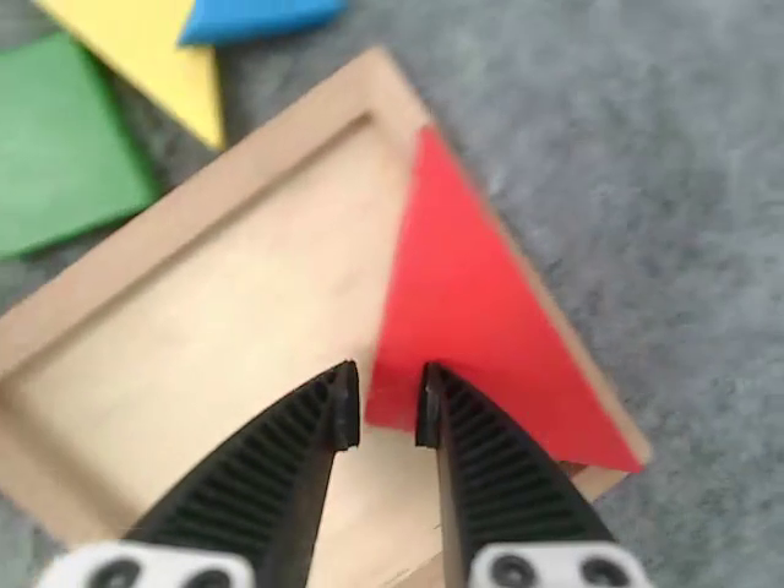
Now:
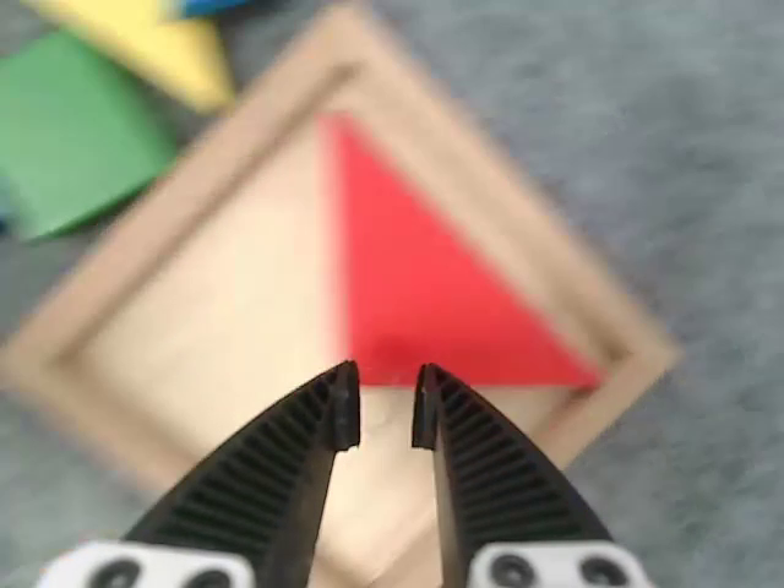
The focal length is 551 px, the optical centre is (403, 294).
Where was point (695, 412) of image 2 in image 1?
[681, 505]
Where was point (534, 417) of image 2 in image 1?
hidden
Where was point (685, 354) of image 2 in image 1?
[681, 446]
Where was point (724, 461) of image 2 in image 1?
[702, 557]
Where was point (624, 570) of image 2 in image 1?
on the gripper
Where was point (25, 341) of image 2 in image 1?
out of view
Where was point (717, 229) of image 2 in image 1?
[735, 320]
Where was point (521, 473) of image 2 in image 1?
on the gripper
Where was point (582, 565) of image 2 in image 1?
on the gripper
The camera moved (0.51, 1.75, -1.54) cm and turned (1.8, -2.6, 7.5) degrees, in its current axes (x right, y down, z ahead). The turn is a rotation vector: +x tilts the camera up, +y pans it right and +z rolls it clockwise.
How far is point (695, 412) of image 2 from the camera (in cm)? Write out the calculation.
In image 1: (681, 505)
Lens distortion: small
Corrected for the turn = (681, 505) rotated by (-1.8, 2.6, -7.5) degrees = (744, 489)
Disparity in y = 489 - 412 = 77 px
Pixels from centre = 489 - 294 = 195 px
Depth = (focal length * move down - pixels from centre * move ahead) / disparity = (551 * 1.75 - 195 * (-1.54)) / 77 = (964.25 - (-300.3)) / 77 = 1264.55 / 77 = 16.4 cm
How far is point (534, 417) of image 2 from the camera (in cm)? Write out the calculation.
In image 1: hidden, so can't triangulate
Depth ≈ 15.4 cm
